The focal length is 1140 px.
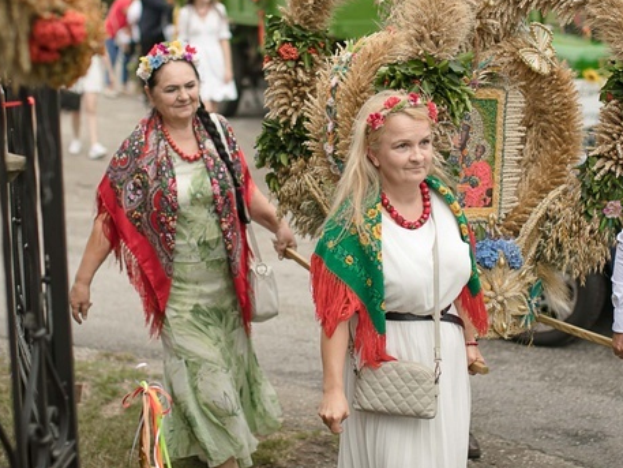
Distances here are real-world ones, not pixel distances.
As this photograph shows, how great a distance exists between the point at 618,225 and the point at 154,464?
206 centimetres

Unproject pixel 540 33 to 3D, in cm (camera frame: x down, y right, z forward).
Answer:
(-84, 96, 471)

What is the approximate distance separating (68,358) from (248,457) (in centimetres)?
181

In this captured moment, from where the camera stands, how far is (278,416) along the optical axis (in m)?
5.13

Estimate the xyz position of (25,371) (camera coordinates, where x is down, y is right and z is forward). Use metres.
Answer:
(0.50, -1.05, 4.24)

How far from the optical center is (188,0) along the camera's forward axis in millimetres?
12531

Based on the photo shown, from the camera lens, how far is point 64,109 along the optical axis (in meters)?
14.5

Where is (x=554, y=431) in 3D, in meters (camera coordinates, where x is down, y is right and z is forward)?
(0.98, 1.20, 5.66)

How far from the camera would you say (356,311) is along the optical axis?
12.6 ft

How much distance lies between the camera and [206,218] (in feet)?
15.4

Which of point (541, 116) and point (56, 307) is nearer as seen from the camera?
point (56, 307)

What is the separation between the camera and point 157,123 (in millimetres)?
4720

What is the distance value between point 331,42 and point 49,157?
2518mm

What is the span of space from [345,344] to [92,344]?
149 inches

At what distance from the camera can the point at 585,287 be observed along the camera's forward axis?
6725mm

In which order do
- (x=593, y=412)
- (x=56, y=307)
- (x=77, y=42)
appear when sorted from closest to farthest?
(x=77, y=42), (x=56, y=307), (x=593, y=412)

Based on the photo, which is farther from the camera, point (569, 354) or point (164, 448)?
point (569, 354)

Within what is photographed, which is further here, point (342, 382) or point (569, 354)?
point (569, 354)

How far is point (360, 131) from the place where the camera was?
3.88m

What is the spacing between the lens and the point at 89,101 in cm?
1325

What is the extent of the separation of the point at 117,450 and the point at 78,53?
3224 mm

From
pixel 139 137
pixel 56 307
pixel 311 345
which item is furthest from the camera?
pixel 311 345

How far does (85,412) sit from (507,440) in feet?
6.99
